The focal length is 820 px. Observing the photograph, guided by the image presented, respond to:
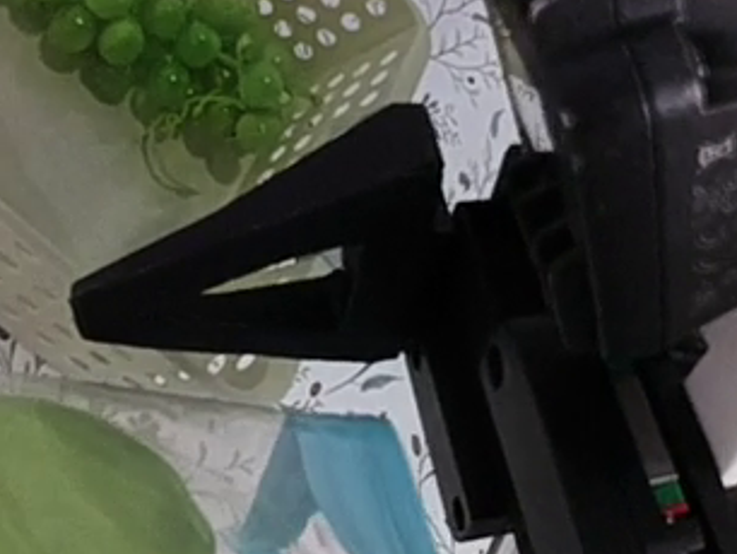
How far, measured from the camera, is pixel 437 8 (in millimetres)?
525

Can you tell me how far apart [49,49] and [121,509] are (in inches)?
8.54

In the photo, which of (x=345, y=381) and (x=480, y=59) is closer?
(x=345, y=381)

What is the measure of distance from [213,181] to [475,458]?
0.219 m

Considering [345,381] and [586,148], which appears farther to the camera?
[345,381]

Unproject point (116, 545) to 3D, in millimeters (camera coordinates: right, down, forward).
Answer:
(-44, 45, 132)

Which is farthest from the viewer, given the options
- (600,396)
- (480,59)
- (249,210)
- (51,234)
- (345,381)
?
(480,59)

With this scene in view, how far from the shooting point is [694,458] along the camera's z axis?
119mm

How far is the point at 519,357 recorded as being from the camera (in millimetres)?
127

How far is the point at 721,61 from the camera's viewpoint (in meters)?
0.065

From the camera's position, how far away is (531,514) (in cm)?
12.7

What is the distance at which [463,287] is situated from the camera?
169mm

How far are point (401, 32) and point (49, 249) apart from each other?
199mm

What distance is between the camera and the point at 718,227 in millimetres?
76

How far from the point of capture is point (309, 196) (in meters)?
0.151

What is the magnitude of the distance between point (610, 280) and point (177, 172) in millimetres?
278

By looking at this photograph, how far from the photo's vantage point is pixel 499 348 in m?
0.135

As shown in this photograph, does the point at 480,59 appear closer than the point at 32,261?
No

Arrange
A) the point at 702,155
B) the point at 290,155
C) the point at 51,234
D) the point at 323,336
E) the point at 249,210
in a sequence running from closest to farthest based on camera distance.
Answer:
the point at 702,155 < the point at 249,210 < the point at 323,336 < the point at 51,234 < the point at 290,155

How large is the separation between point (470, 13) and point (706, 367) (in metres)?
0.479

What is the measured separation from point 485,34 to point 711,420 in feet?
1.587

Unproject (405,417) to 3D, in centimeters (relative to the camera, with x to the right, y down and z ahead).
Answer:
(1.8, 7.1, 40.9)

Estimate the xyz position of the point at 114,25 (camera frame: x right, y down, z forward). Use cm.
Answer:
(-9.8, -9.4, 29.2)
